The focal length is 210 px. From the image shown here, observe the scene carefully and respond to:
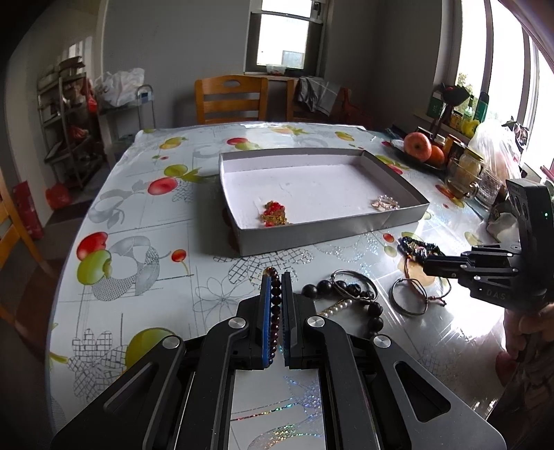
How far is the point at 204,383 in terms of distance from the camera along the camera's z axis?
0.045 meters

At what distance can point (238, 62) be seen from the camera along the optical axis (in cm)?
100.6

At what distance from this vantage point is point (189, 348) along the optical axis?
0.067 m

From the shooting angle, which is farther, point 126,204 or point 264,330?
point 126,204

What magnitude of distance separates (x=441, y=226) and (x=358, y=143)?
37.4 cm

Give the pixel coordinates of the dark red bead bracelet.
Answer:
[276, 305]

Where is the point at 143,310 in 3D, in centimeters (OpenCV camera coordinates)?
(-12.2, 7.4, 15.6)

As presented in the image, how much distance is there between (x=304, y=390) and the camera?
0.407 feet

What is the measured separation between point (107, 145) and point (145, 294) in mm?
1383

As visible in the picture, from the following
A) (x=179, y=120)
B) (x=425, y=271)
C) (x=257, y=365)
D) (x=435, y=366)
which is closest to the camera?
(x=257, y=365)

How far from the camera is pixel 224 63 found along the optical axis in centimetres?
98.5

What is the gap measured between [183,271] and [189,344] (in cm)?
14.2

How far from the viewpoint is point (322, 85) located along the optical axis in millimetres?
1082

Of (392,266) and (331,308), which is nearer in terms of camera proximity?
(331,308)

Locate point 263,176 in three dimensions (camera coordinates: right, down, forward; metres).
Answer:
(-0.022, -0.086, 0.343)

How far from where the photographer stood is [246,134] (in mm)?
511

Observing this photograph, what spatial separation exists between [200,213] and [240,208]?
0.052 metres

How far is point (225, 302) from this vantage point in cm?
17.6
